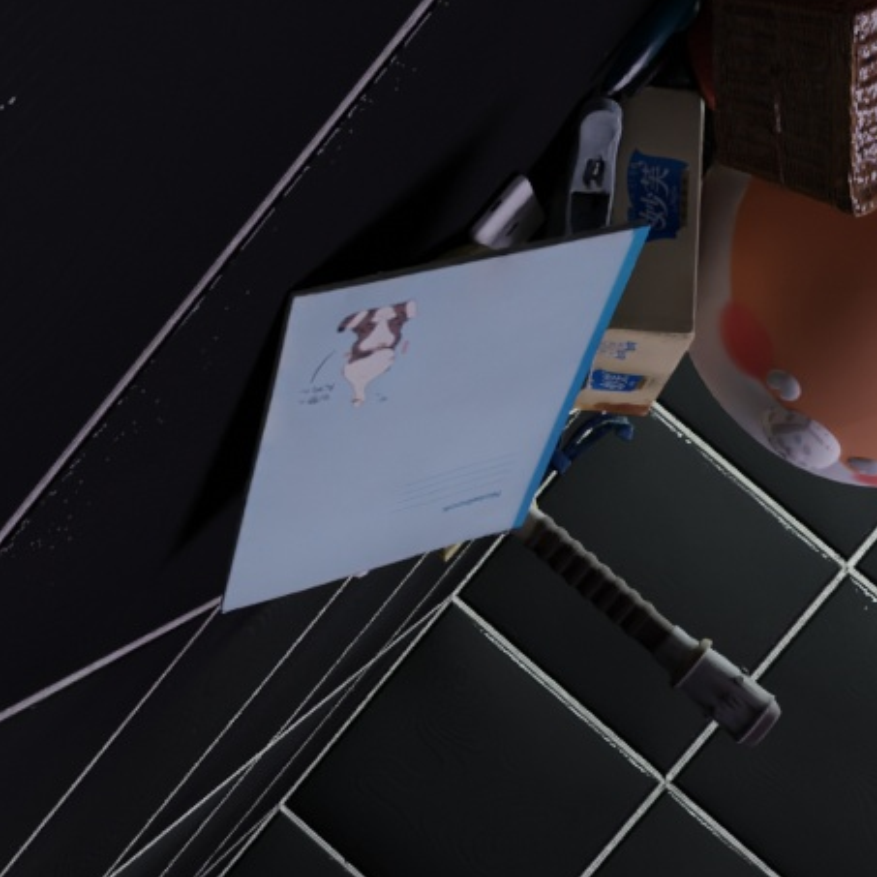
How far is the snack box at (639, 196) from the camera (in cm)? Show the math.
Edge pixels: (676, 88), (627, 415)
Actual span ≈ 20.7 cm
Apparent span = √((676 - 627)² + (415 - 88)²) = 331 px
Focal length ≈ 1780 px
Distance from the camera = focal length × actual span / apparent span = 1780 × 20.7 / 331 = 111.3 cm
